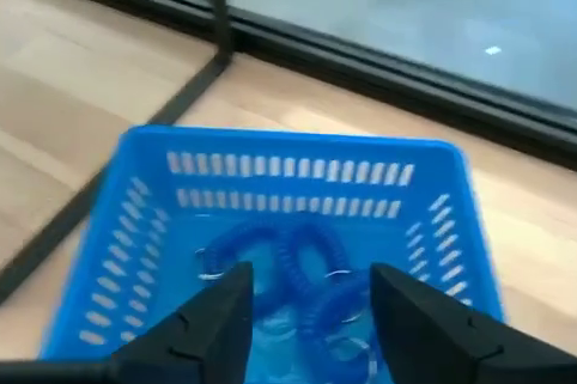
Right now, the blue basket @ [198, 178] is 106 millimetres from the gripper tips.
